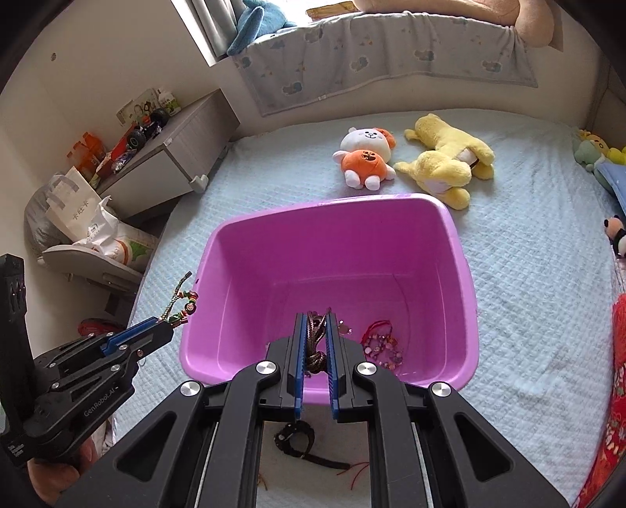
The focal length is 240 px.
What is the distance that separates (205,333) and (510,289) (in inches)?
21.49

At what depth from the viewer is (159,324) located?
0.515 ft

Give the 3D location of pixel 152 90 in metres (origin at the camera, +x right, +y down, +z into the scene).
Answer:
(-0.711, -0.778, 0.655)

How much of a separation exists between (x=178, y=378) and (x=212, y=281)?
30.5 centimetres

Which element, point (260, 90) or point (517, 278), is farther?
point (260, 90)

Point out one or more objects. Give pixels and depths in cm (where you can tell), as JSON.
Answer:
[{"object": "dark brown cord bracelet", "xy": [315, 344]}, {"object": "purple plastic tub", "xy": [466, 274], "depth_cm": 22.8}, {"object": "black wristwatch", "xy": [295, 438], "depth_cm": 34.3}]

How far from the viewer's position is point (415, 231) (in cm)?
33.5

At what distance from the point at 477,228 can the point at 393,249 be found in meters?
0.237

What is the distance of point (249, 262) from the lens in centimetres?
43.6

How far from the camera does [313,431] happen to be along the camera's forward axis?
1.105 ft

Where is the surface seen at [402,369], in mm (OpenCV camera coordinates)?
(148, 171, 357)

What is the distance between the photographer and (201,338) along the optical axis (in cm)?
31.2

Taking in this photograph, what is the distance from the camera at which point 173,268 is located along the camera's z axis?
63.3 cm

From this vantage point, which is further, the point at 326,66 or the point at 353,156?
the point at 326,66

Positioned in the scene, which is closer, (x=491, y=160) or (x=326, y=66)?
(x=491, y=160)

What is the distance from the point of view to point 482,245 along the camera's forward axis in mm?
412

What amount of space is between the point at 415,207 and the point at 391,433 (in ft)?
1.010

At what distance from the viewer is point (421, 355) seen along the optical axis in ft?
1.171
